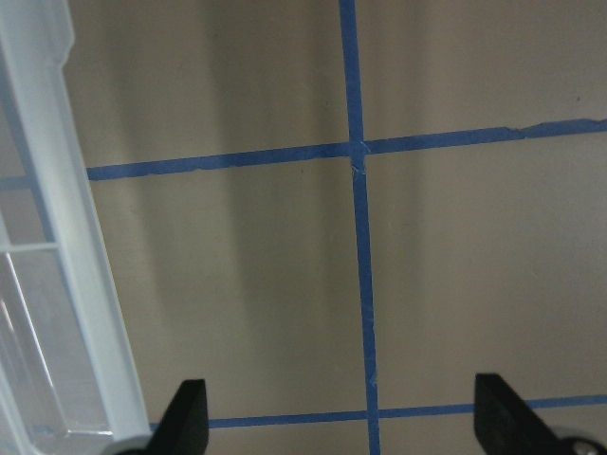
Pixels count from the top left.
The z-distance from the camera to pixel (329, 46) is 29.0 centimetres.
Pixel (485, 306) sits 35.5 centimetres from the camera.
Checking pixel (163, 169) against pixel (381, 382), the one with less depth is pixel (163, 169).
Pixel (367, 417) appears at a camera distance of 39.7 centimetres.
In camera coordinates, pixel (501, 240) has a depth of 33.4 centimetres.
